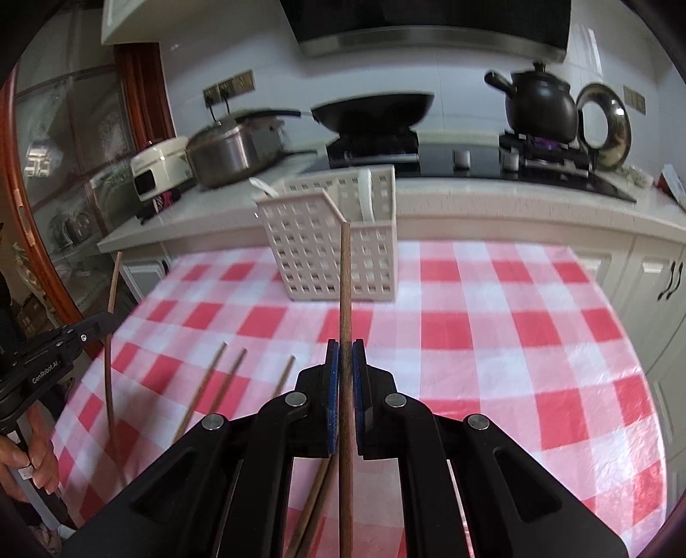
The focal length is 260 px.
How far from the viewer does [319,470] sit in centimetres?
17.2

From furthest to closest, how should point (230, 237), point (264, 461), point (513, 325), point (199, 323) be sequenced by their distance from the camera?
point (230, 237), point (199, 323), point (513, 325), point (264, 461)

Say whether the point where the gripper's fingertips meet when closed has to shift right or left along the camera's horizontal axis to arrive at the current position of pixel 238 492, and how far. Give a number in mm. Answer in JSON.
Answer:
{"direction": "left", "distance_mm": 24}

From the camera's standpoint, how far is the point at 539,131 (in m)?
0.42

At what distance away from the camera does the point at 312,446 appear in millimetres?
64

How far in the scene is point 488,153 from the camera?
0.57 m

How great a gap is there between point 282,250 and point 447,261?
23.8cm

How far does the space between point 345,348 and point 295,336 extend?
0.18 metres

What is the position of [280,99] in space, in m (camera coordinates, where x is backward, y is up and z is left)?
(-0.804, 0.698, 0.245)

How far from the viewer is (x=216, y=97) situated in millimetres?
809

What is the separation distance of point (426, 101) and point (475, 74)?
44.0 centimetres

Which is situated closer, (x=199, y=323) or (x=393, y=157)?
(x=199, y=323)

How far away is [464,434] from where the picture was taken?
0.06 meters

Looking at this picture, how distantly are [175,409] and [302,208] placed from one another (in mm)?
265

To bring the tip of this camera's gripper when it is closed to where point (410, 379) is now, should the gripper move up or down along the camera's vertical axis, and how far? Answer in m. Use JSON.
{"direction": "down", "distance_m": 0.053}

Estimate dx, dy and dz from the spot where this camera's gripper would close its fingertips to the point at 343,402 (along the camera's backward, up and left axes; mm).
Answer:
(16, -18, 2)

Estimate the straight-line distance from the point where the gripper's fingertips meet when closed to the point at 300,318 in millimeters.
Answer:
203

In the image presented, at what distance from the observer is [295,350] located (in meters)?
0.28

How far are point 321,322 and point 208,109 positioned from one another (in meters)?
1.12

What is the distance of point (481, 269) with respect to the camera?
0.35 meters

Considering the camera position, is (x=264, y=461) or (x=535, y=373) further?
(x=535, y=373)

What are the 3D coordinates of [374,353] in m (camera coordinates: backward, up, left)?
(-0.265, -0.071, -0.030)

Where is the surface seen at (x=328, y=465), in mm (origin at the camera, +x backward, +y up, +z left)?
(-174, -145, 13)

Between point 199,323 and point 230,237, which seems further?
point 230,237

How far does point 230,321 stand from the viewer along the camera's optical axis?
13.40 inches

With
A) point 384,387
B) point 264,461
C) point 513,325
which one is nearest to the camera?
point 264,461
